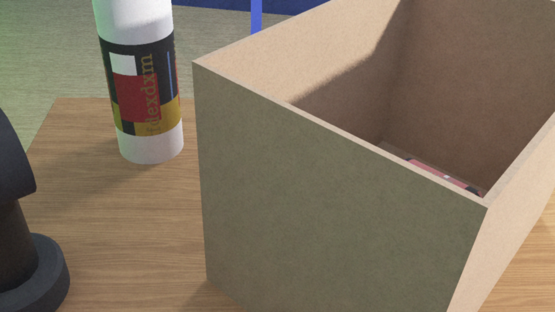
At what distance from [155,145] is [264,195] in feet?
0.886

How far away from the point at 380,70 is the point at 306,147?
0.931ft

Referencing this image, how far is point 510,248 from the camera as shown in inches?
16.99

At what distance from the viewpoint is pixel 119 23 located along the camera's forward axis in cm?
48.7

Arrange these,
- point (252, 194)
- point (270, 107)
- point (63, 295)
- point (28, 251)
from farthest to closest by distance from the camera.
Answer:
point (63, 295)
point (28, 251)
point (252, 194)
point (270, 107)

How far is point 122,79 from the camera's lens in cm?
52.6

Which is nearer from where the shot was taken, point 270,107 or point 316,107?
point 270,107

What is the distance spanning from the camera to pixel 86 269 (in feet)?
1.541

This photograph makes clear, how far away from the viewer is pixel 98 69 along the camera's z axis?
2631 mm

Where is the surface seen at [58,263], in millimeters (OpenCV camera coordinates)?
(-184, 90, 431)

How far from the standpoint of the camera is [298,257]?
1.155 feet

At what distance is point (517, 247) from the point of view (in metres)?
0.492

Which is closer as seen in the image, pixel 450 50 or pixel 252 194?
pixel 252 194

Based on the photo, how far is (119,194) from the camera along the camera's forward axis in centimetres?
55.0

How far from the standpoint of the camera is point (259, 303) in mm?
420

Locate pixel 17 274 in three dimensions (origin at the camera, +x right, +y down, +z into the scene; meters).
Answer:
(-0.205, 0.093, 0.403)

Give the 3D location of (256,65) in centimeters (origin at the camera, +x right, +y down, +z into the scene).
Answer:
(-1.6, -6.7, 37.8)

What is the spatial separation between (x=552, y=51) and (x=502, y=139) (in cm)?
10.6

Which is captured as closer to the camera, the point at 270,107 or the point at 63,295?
the point at 270,107

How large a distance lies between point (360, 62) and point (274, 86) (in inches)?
5.23

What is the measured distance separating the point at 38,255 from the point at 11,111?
2.127 metres

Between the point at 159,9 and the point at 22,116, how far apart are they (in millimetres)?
2044

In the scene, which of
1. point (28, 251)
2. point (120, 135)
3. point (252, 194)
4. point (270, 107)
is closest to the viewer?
point (270, 107)
